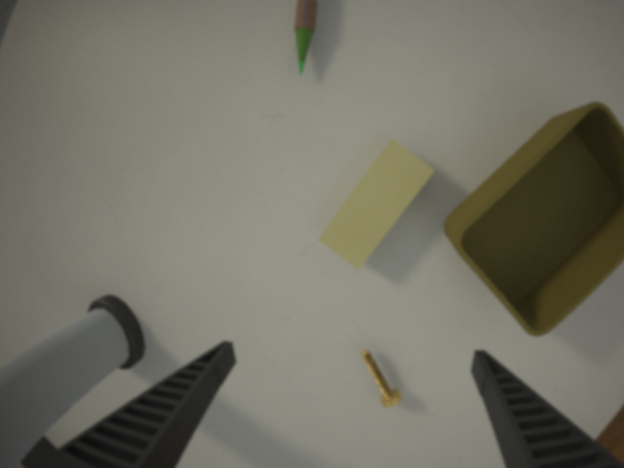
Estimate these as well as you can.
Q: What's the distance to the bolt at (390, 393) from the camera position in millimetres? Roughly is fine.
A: 253
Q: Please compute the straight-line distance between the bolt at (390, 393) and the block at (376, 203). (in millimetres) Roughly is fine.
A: 161
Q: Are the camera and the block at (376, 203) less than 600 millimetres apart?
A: yes
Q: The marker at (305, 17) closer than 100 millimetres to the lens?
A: no
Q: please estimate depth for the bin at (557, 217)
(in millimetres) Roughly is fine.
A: 202
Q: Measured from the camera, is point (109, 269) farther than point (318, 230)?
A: yes
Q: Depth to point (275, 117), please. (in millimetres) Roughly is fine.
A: 255
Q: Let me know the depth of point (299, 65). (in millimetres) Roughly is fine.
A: 233
